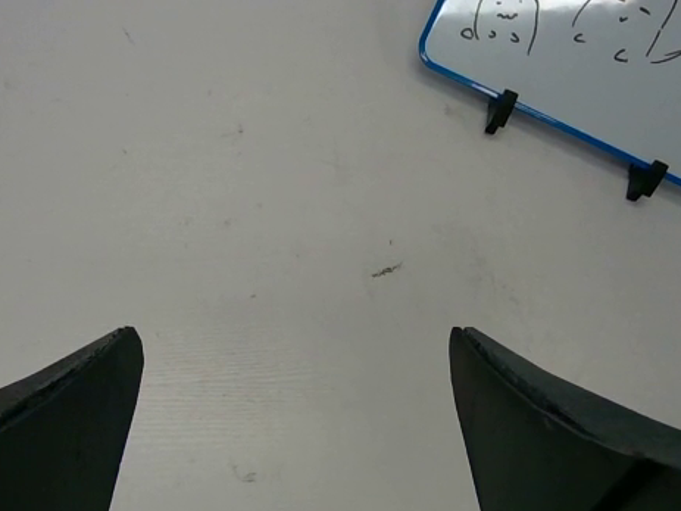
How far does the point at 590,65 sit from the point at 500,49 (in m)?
0.077

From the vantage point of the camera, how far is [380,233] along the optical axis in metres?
0.476

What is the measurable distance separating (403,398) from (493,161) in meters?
0.228

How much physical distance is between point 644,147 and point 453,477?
1.080ft

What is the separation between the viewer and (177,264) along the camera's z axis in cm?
43.5

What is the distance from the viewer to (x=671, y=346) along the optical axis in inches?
19.26

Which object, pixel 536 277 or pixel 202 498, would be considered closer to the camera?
pixel 202 498

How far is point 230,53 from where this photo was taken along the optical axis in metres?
0.512

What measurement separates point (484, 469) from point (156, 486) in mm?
319

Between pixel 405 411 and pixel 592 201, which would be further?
pixel 592 201

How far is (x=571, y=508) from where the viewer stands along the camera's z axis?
8.1 cm

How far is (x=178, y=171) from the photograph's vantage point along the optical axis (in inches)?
18.22

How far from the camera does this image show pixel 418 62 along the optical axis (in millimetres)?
546

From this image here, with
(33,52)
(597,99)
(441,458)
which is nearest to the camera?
(441,458)

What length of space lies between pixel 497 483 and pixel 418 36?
512mm

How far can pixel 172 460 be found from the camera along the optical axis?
38.7 cm

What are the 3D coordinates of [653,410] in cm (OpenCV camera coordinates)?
(25.1, 12.4, 46.6)

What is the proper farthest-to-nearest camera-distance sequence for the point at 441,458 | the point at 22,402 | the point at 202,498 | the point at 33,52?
the point at 33,52 > the point at 441,458 > the point at 202,498 > the point at 22,402

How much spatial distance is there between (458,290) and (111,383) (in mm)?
375

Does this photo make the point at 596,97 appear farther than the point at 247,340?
Yes

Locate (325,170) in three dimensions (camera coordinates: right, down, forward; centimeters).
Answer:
(-1.3, -7.1, 48.8)

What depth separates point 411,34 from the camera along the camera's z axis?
556mm

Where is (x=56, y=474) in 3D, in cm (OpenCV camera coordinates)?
(-5.1, 3.9, 9.9)
